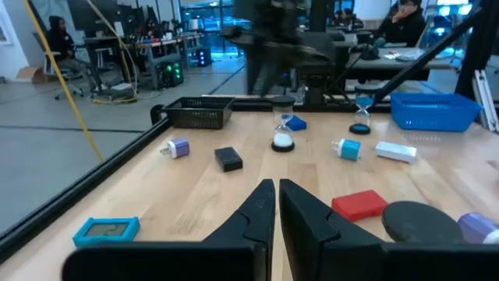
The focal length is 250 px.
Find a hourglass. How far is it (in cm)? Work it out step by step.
Location: (283, 144)
Edges: (283, 96), (283, 151)
Apparent size = 151 - 96 = 55 px
Physical size ≈ 10.4 cm
Distance from the camera = focal length × physical size / apparent size = 250 × 10.4 / 55 = 47.3 cm
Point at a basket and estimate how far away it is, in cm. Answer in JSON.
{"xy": [423, 112], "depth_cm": 51.8}
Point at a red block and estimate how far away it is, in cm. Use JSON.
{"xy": [361, 205], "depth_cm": 31.1}
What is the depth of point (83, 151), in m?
2.271
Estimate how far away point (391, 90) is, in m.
0.629
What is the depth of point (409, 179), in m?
0.386
